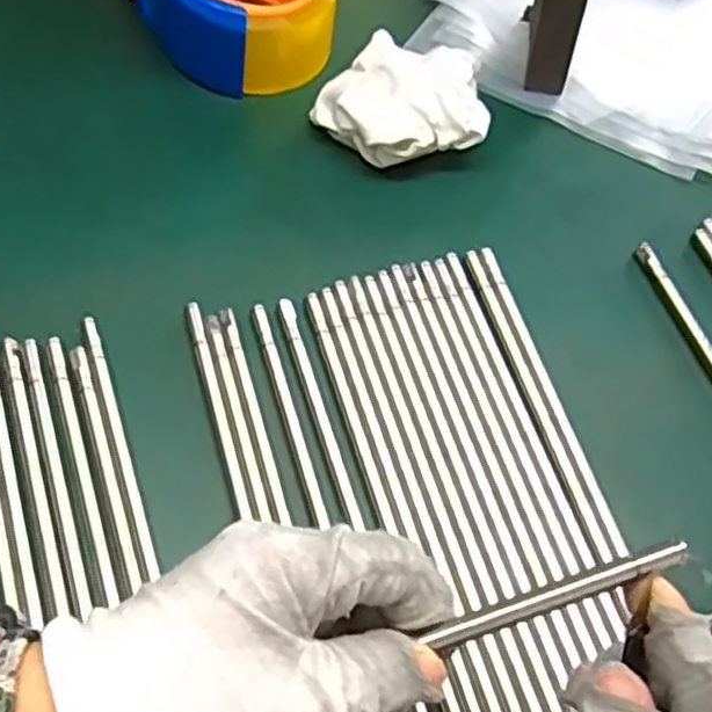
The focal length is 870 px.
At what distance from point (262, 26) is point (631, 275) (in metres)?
0.247

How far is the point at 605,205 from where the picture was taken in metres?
0.499

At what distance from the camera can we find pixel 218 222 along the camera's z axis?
0.466 m

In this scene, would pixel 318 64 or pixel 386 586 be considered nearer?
pixel 386 586

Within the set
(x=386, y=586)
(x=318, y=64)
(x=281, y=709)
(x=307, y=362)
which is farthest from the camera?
(x=318, y=64)

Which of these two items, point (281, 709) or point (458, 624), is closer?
point (281, 709)

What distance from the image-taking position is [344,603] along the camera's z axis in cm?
24.6

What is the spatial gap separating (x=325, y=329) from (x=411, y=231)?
0.082 meters

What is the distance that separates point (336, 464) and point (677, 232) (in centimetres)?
24.1

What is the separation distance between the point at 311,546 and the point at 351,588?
1.6cm

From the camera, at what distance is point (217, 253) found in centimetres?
45.4

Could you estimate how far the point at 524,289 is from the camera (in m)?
0.468

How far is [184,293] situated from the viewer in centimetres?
43.8

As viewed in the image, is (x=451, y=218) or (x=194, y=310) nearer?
(x=194, y=310)

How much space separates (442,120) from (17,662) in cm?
36.5

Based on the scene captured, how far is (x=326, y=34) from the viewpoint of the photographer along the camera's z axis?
527 mm

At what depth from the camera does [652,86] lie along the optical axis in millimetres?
556

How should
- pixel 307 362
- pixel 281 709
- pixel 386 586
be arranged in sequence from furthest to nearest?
1. pixel 307 362
2. pixel 386 586
3. pixel 281 709

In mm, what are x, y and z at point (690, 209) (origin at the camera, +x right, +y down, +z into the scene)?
(189, -83, 500)

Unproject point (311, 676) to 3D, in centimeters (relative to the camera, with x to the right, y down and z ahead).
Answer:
(-1.2, 8.7, 23.2)

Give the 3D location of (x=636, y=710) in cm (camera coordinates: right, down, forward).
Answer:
(7.8, 9.9, 24.2)

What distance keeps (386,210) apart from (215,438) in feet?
0.553

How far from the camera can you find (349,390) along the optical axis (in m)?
0.421
